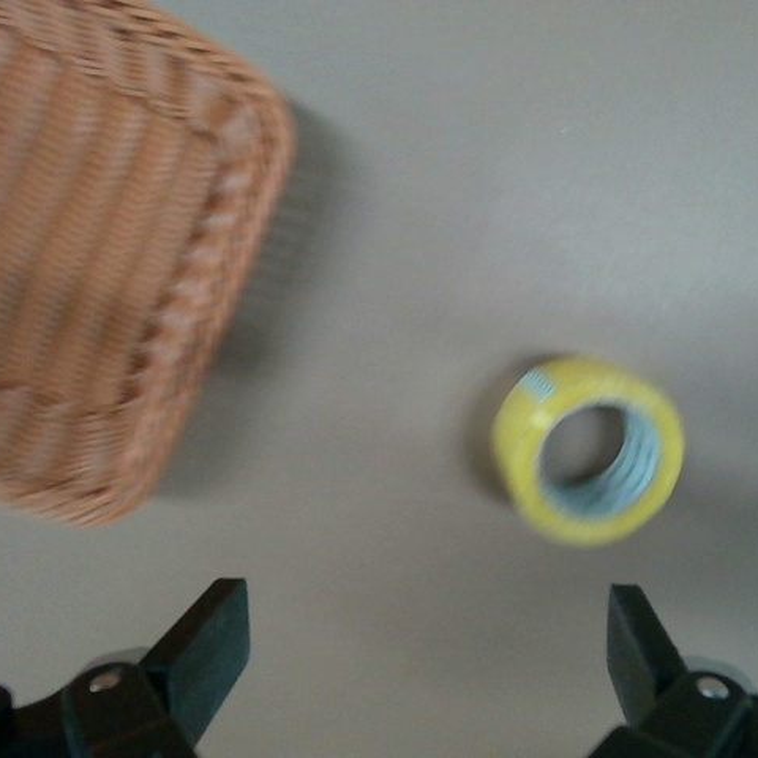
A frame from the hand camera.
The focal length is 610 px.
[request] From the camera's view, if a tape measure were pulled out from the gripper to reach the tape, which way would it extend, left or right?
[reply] right
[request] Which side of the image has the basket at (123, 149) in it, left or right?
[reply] left
